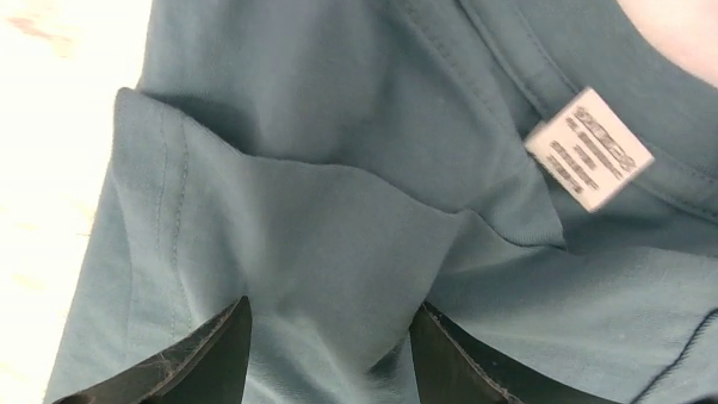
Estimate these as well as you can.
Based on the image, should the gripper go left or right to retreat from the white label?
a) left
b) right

a

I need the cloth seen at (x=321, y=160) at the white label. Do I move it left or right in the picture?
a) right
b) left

a

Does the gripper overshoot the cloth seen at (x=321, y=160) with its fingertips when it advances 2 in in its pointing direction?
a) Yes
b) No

a

